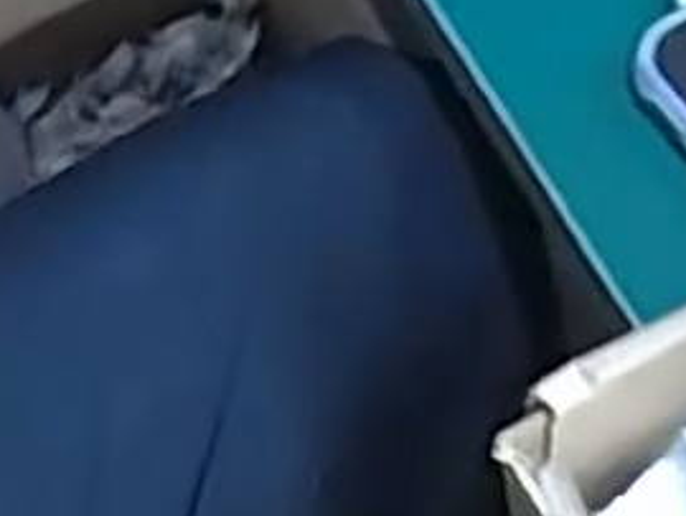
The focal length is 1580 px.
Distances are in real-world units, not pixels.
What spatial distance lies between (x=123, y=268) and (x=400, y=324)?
78mm

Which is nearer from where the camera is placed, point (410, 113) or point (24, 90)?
point (410, 113)

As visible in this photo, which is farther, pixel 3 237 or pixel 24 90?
pixel 24 90

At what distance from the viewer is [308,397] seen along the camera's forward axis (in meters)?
0.452

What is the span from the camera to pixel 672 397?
0.324 metres

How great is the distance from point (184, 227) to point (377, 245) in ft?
0.173

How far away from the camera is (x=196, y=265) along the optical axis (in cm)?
43.7

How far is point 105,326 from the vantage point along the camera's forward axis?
44.8 centimetres

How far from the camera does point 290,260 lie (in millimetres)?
436

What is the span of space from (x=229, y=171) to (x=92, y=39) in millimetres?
781

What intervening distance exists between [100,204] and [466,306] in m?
0.104

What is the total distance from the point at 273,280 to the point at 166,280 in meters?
0.029

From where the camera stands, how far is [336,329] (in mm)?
442

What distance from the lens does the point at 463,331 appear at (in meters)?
0.439

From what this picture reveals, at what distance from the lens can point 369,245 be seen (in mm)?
436

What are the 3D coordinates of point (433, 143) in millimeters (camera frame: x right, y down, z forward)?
(25, -32, 439)

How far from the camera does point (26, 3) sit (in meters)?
1.176

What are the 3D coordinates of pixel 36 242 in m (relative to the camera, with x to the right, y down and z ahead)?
(-0.084, -0.004, 0.441)

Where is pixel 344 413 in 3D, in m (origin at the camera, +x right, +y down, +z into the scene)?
(0.000, 0.045, 0.454)

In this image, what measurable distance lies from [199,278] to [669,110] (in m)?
0.135
